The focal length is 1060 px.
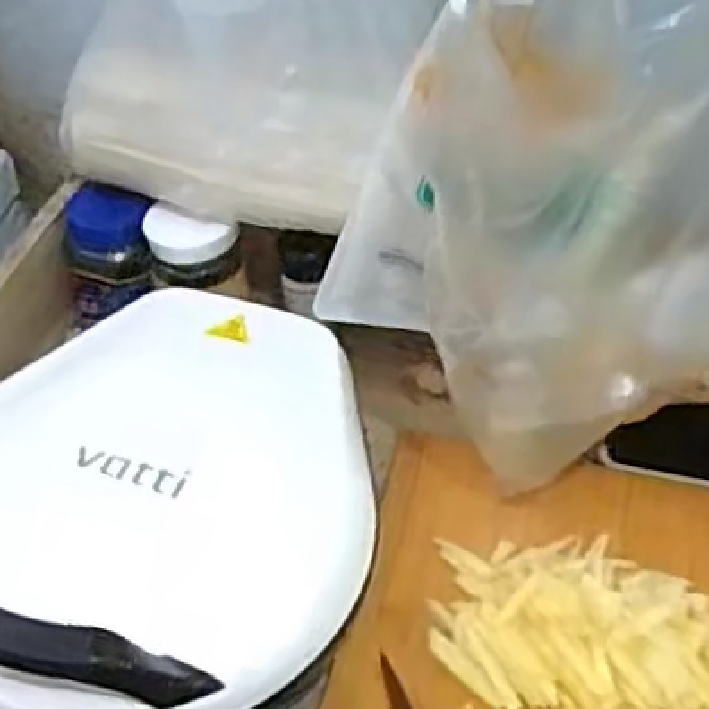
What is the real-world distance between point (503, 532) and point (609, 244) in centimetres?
20.3

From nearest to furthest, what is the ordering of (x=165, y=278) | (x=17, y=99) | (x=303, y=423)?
(x=303, y=423) < (x=165, y=278) < (x=17, y=99)

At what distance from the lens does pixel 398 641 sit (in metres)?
0.625

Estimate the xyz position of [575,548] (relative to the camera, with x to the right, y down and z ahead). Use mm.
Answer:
(127, 112, 659)

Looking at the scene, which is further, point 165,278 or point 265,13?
point 165,278

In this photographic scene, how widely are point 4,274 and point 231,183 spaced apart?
17.9 centimetres

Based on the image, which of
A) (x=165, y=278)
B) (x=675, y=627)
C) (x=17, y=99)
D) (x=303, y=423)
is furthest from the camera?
(x=17, y=99)

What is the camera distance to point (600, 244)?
568 millimetres

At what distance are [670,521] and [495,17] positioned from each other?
1.083 ft

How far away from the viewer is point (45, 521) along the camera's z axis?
578 millimetres

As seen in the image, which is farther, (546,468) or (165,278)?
(165,278)

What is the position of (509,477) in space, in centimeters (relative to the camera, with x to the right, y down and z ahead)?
(9.5, 7.5, 69.7)

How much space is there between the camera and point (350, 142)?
2.136 ft

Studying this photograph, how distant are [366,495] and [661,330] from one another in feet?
0.625

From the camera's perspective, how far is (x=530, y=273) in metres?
0.564

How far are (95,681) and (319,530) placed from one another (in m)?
0.150

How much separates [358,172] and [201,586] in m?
0.264

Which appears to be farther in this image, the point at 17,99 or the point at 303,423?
the point at 17,99

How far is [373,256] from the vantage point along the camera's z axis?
678mm

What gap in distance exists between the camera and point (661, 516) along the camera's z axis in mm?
694

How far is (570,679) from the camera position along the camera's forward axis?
585 millimetres

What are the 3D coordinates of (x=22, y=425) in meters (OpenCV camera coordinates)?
(-0.201, 0.042, 0.632)

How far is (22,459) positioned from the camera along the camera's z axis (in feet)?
2.004
